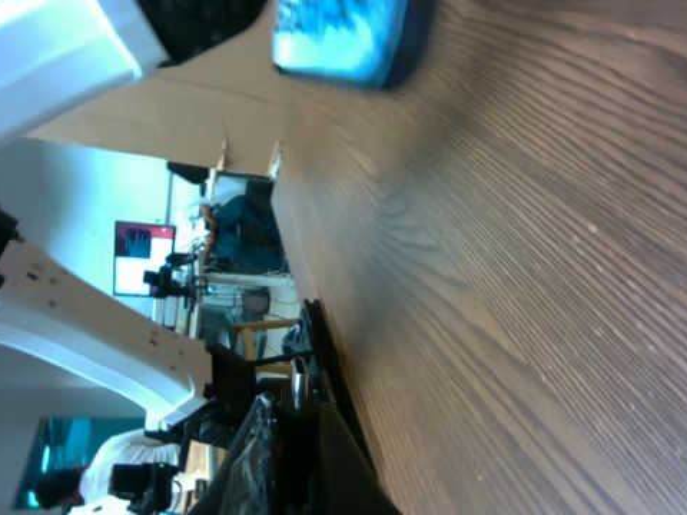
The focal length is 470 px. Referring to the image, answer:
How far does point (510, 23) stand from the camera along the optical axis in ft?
0.989

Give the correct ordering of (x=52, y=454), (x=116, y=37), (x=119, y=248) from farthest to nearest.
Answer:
1. (x=52, y=454)
2. (x=119, y=248)
3. (x=116, y=37)

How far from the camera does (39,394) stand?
3.475 meters

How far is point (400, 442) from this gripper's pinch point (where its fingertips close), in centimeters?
30.9

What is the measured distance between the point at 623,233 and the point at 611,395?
2.83 inches

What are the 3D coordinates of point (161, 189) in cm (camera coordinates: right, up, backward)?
(-136.0, 50.5, -336.0)

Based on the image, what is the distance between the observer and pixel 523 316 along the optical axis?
266 millimetres

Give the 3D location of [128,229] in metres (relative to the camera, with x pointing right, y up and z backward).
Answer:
(-1.361, 0.176, -2.834)

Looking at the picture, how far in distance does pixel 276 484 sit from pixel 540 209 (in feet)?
0.780

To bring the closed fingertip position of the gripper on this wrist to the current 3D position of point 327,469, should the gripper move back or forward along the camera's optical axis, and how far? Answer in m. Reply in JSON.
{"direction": "back", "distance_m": 0.029}

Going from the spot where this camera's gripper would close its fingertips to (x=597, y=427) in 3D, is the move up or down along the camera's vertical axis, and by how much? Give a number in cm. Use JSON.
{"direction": "down", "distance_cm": 4.2}

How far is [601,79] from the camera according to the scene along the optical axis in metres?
0.234

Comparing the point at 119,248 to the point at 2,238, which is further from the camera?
the point at 119,248

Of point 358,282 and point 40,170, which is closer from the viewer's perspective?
point 358,282

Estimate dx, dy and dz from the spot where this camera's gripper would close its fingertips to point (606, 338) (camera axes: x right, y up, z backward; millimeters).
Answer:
(126, -2, -124)

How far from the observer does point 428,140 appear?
0.382 meters

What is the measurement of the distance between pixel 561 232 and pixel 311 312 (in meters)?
0.375

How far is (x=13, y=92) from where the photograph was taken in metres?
0.211

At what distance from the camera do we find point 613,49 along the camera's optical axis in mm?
230

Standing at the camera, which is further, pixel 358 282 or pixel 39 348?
pixel 358 282

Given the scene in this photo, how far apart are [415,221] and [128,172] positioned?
3.338 m

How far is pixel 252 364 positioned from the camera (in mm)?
452

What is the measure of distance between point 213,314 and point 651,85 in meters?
2.891

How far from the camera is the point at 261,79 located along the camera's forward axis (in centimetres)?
81.9

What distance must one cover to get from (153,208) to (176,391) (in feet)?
10.804

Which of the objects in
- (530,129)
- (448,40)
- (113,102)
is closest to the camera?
(530,129)

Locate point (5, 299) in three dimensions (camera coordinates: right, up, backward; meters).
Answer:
(-0.215, -0.027, -0.277)
